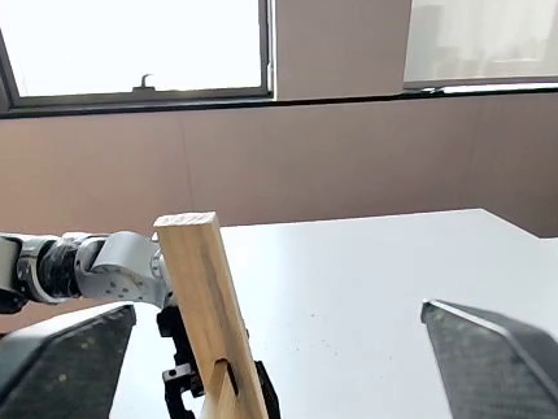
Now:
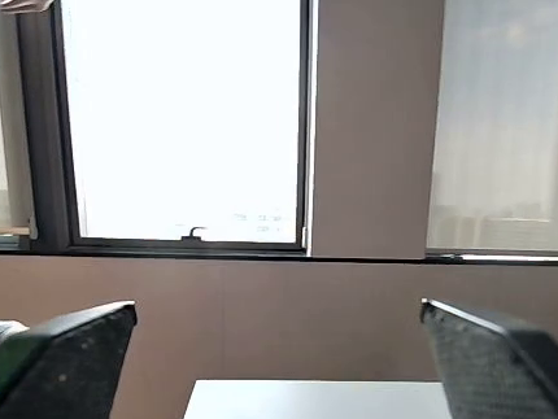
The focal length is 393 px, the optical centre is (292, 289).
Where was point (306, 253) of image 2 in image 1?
[273, 97]
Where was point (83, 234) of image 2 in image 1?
[22, 93]
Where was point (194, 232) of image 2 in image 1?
[145, 81]
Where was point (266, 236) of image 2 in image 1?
[226, 80]
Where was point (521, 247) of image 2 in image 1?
[508, 74]
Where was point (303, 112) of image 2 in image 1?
out of view
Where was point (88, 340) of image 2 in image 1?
on the gripper
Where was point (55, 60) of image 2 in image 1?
out of view
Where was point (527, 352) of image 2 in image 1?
on the gripper
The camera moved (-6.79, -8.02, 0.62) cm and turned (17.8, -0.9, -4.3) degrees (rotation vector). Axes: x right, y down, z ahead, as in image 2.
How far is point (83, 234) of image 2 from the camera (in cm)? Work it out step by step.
Match in image 1: (22, 93)
Lens distortion: small
With the camera's turn undone = (22, 93) rotated by (-17.8, 0.9, 4.3) degrees = (67, 213)
Shift in y = 213 − 234 = -21 px
Pixels from centre = 213 − 289 = -76 px
Depth = (focal length × move down − pixels from centre × move ahead) ÷ shift = (393 × (-8.02) − (-76) × 0.62) ÷ (-21) = (-3151.86 − (-47.12)) ÷ (-21) = -3104.74 ÷ (-21) = 147.8 cm
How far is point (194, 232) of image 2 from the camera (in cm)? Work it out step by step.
Match in image 1: (145, 81)
Lens distortion: small
With the camera's turn undone = (145, 81) rotated by (-17.8, 0.9, 4.3) degrees = (177, 211)
Shift in y = 211 − 232 = -21 px
Pixels from centre = 211 − 289 = -78 px
Depth = (focal length × move down − pixels from centre × move ahead) ÷ shift = (393 × (-8.02) − (-78) × 0.62) ÷ (-21) = (-3151.86 − (-48.36)) ÷ (-21) = -3103.5 ÷ (-21) = 147.8 cm
